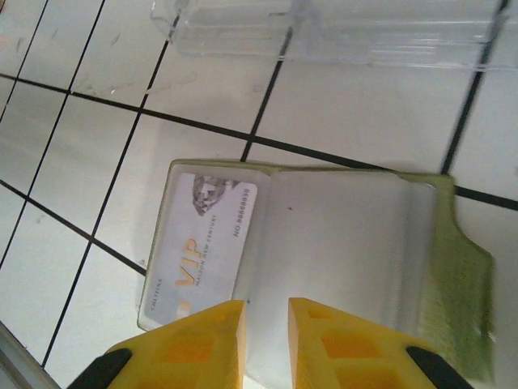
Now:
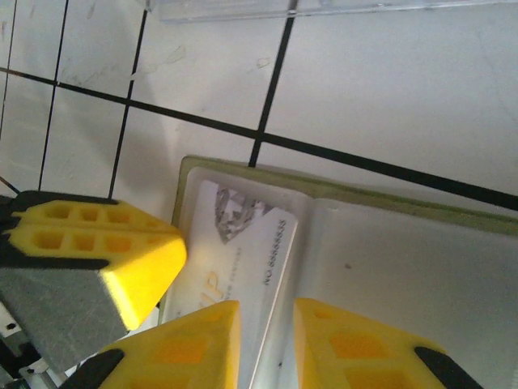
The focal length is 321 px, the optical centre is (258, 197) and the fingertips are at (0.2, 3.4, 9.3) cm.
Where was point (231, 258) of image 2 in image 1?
[206, 224]
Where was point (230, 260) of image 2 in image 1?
[206, 226]
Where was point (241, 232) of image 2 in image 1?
[215, 204]
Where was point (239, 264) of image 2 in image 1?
[213, 227]
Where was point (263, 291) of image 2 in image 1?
[233, 242]
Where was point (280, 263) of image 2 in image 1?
[246, 219]
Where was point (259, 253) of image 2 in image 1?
[229, 215]
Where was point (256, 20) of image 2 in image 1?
[253, 60]
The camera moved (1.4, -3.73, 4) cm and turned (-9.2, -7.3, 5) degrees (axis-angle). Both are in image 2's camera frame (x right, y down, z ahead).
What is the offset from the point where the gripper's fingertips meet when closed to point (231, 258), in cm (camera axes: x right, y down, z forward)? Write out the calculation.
Same point in image 1: (206, 224)
Lens distortion: small
Without the rotation = (206, 224) rotated by (9.2, 7.3, -5) degrees = (248, 175)
Shift in y = 175 - 258 = -83 px
Pixels from centre = 175 - 197 = -22 px
Depth = (focal length · move down - pixels from centre · move ahead) / shift = (321 · (-3.73) - (-22) · 4) / (-83) = (-1197.33 - (-88)) / (-83) = -1109.33 / (-83) = 13.4 cm
Right of the camera = (x - centre x) · depth / focal length = (231 - 258) · 13.4 / 321 = -1.1 cm
Down from the camera = (y - centre y) · depth / focal length = (258 - 197) · 13.4 / 321 = 2.5 cm
Offset = (right, down, depth) - fingertips = (-1.1, 2.5, 13.4) - (0.2, 3.4, 9.3) = (-1.3, -0.9, 4.1) cm
Would the fingertips close on that exact spot? no
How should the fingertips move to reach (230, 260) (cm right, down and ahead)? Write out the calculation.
Same point in image 1: (206, 226)
Lens distortion: small
Without the rotation = (206, 226) rotated by (9.2, 7.3, -5) degrees = (248, 177)
Shift in y = 177 - 260 = -83 px
Pixels from centre = 177 - 197 = -20 px
Depth = (focal length · move down - pixels from centre · move ahead) / shift = (321 · (-3.73) - (-20) · 4) / (-83) = (-1197.33 - (-80)) / (-83) = -1117.33 / (-83) = 13.5 cm
Right of the camera = (x - centre x) · depth / focal length = (230 - 258) · 13.5 / 321 = -1.2 cm
Down from the camera = (y - centre y) · depth / focal length = (260 - 197) · 13.5 / 321 = 2.6 cm
Offset = (right, down, depth) - fingertips = (-1.2, 2.6, 13.5) - (0.2, 3.4, 9.3) = (-1.4, -0.8, 4.2) cm
Would the fingertips close on that exact spot? no
